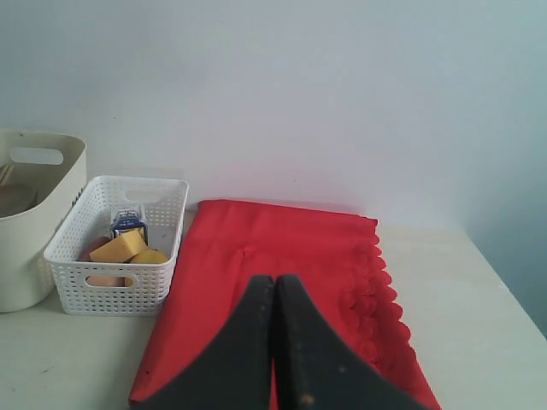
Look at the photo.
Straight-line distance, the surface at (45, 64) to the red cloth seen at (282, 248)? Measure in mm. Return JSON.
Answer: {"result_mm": 455}
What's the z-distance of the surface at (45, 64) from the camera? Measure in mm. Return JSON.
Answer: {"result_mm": 640}
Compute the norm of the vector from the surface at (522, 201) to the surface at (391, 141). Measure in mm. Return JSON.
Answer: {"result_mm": 276}
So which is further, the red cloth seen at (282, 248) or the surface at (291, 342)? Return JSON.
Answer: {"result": "red cloth seen at (282, 248)"}
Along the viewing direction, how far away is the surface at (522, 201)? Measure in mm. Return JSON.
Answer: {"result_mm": 760}
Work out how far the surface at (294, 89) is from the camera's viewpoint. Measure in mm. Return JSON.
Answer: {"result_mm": 657}
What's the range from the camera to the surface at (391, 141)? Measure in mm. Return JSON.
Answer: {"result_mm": 702}
